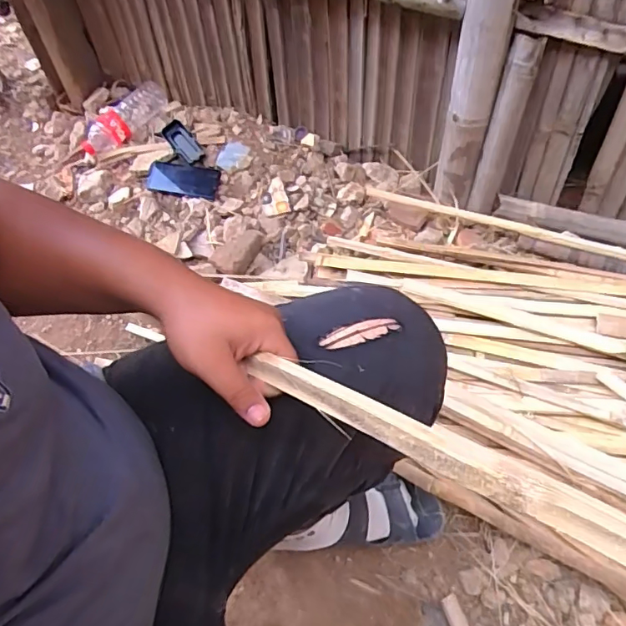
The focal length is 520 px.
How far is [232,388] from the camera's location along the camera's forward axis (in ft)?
1.279

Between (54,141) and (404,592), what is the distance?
1273 millimetres

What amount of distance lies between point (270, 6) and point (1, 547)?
41.62 inches

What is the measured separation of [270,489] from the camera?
43.7 cm

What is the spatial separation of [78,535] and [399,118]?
98.9 centimetres

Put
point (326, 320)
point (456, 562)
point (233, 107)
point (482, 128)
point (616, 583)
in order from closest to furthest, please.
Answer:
1. point (326, 320)
2. point (616, 583)
3. point (456, 562)
4. point (482, 128)
5. point (233, 107)

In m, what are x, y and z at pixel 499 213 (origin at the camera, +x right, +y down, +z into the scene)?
(0.361, -0.193, 1.013)

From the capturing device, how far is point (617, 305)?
889 mm

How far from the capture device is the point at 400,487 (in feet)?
2.497

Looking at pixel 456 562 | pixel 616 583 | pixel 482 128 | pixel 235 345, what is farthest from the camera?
pixel 482 128

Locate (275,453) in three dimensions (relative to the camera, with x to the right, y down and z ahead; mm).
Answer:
(-31, 115, 430)

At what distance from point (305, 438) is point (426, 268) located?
0.582m

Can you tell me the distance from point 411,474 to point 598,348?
0.378 meters

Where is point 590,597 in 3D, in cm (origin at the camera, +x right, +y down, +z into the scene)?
(36.1, 37.0, 68.2)

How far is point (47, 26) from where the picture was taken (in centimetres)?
126.1

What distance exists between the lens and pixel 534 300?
898mm

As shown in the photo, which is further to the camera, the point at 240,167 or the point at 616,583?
the point at 240,167

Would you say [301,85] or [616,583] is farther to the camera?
[301,85]

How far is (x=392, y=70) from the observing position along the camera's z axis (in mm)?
1015

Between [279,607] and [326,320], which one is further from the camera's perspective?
[279,607]

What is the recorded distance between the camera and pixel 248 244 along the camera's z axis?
1045mm

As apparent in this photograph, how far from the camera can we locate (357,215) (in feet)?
3.549

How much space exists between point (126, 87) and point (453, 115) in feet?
2.839
